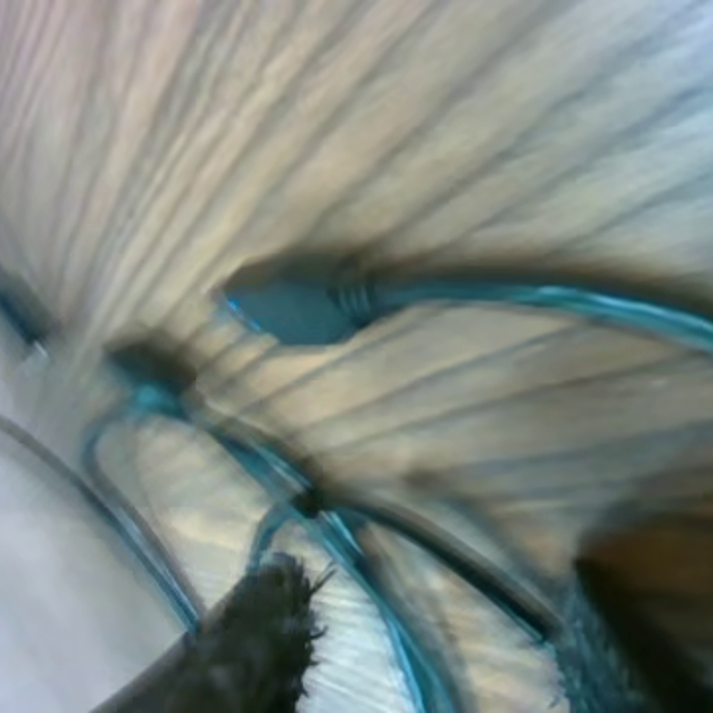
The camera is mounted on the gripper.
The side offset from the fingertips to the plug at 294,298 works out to 3 cm left.
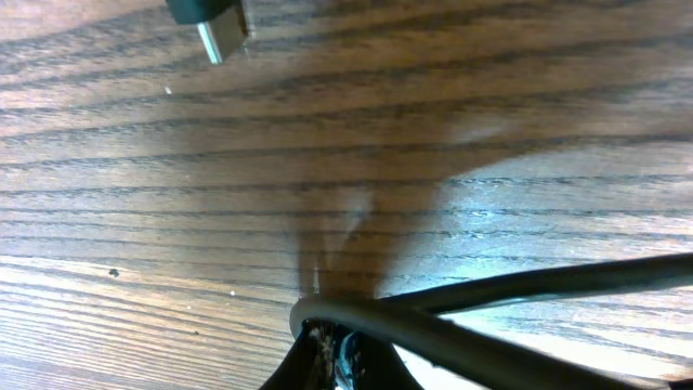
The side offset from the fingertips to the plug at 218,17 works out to 2 cm left.
